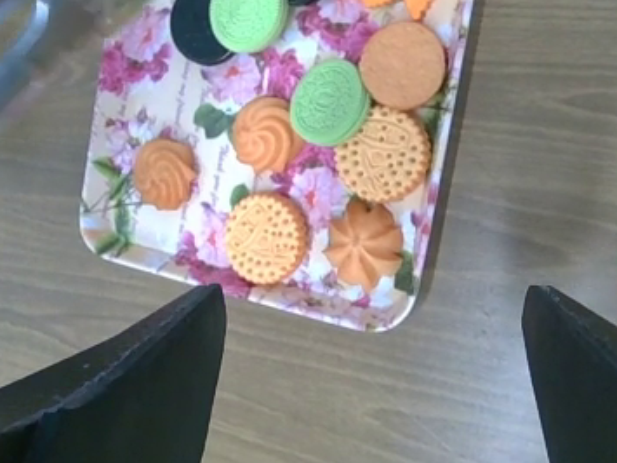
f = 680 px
quick q: pixel 205,347 farther from cam than pixel 372,67?
No.

Depth-wise, how much farther is pixel 414,319 than pixel 21,42, in inches?
~2.9 inches.

Estimate the distance between the camera and pixel 353,387. (in inches)
~14.0 inches.

Which is further off, pixel 378,39 or pixel 171,390?
Pixel 378,39.

What is the Euclidean distance between pixel 353,387 and pixel 21,42, in inches?
~8.7 inches.

How long would a straight line from pixel 171,390 to pixel 414,319 be, in inches?
~9.3 inches.

